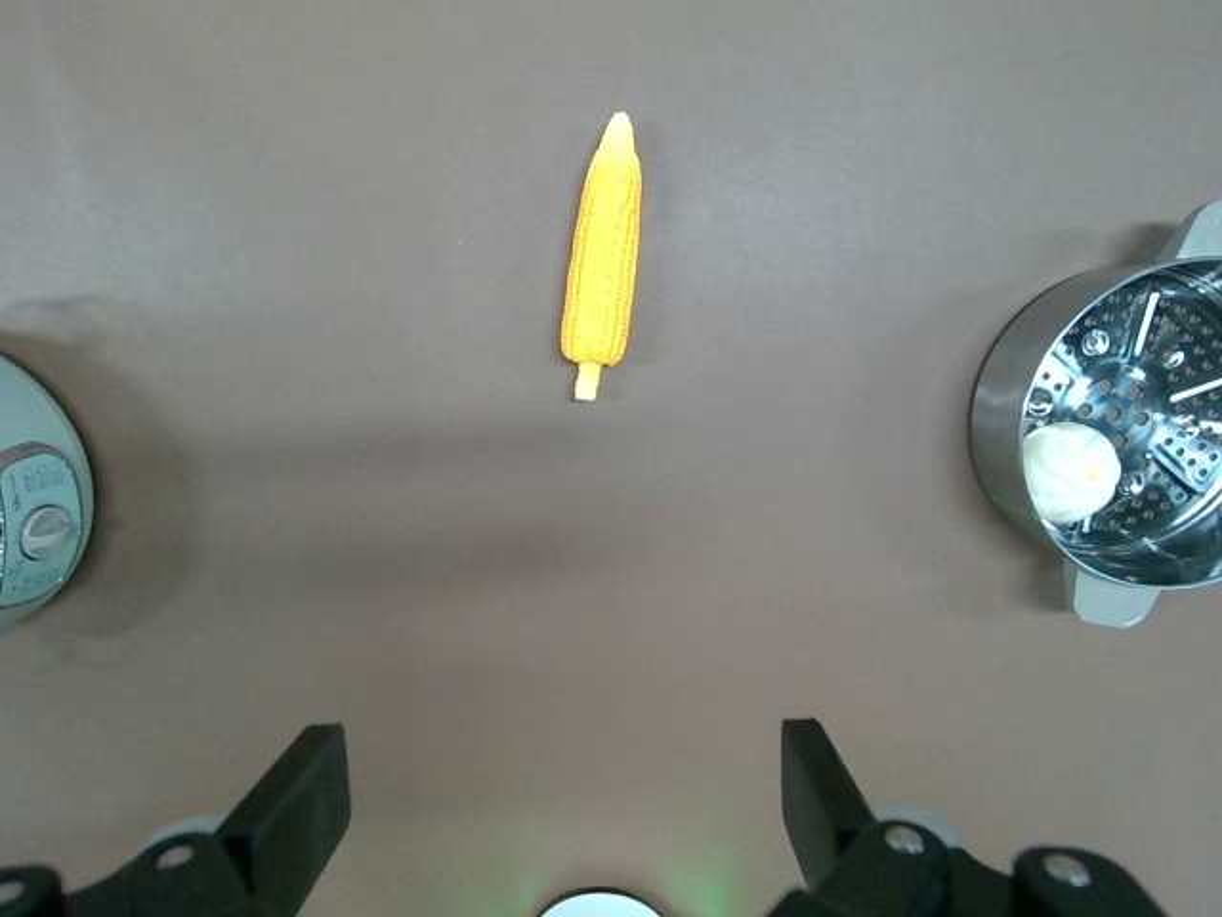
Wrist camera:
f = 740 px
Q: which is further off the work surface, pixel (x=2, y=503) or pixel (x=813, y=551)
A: pixel (x=2, y=503)
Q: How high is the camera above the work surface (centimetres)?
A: ~59.3 centimetres
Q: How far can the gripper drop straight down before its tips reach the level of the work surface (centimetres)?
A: ~44.4 centimetres
